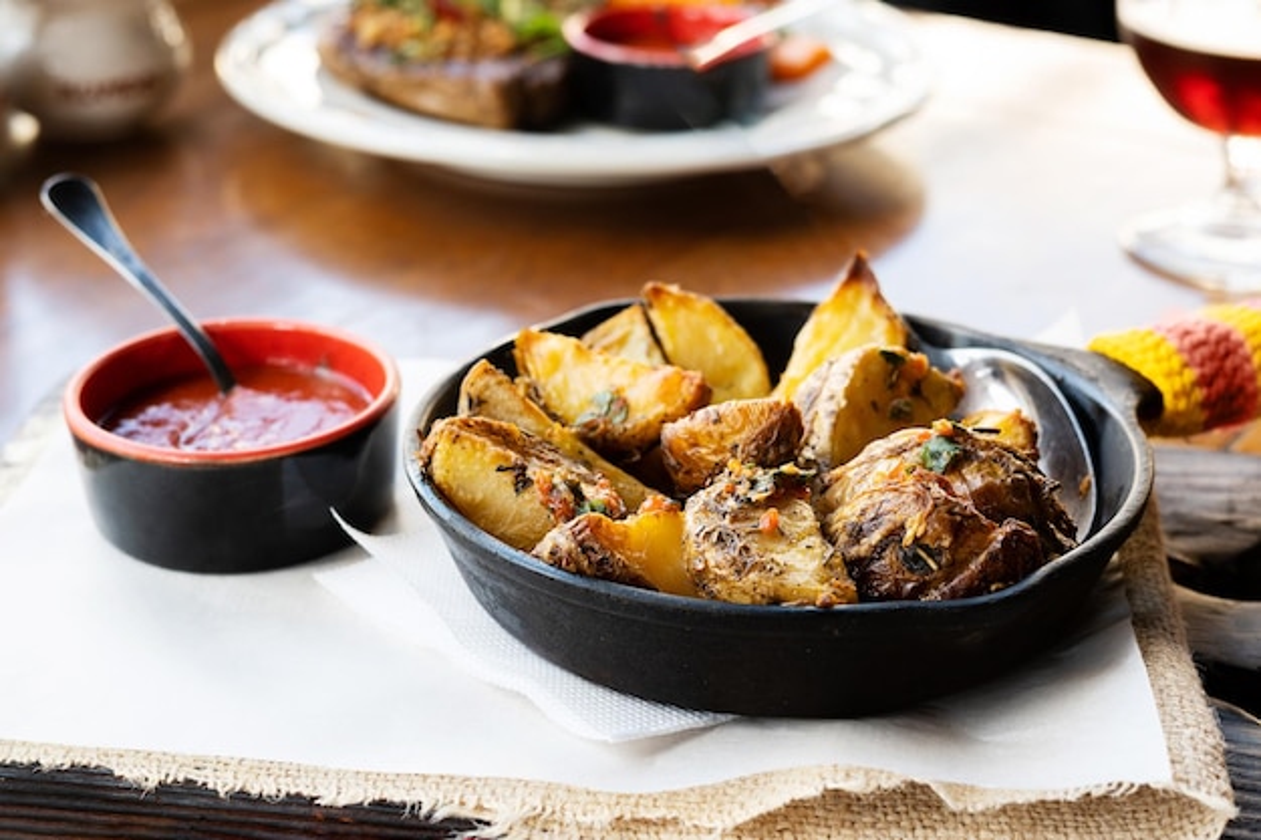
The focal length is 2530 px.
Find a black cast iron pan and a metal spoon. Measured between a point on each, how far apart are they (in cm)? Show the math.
Black cast iron pan: pixel (804, 637), depth ~ 54.0 cm
Metal spoon: pixel (123, 258), depth ~ 72.7 cm
Gap in the image plane ~ 20.5 cm
Depth gap = 72.7 - 54.0 = 18.7 cm
Straight-line distance = sqrt(gap in the image plane**2 + depth gap**2) = sqrt(20.5**2 + 18.7**2) = 27.7 cm
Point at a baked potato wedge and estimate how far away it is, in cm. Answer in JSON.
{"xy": [510, 478], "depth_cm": 58.2}
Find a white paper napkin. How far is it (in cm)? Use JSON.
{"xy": [484, 639], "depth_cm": 60.2}
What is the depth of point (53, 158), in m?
1.041
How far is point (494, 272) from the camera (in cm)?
91.1
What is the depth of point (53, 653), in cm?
61.3
